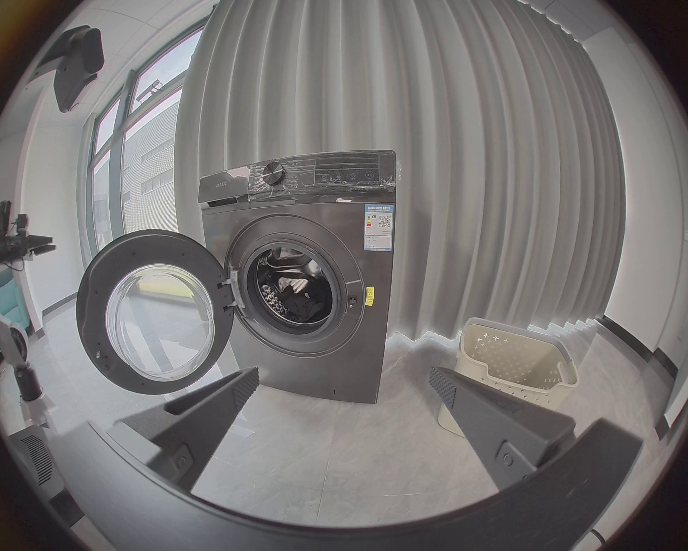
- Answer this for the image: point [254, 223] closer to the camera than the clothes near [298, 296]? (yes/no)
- Yes.
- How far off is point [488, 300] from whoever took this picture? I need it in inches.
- Somewhere near 33.9 in.
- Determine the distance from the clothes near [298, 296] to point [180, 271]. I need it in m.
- Roughly 0.441 m in a straight line.
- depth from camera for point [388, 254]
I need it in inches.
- Its depth is about 17.4 in.
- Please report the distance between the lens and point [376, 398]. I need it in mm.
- Approximately 607 mm.
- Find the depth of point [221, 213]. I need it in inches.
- I'd estimate 18.8 in.
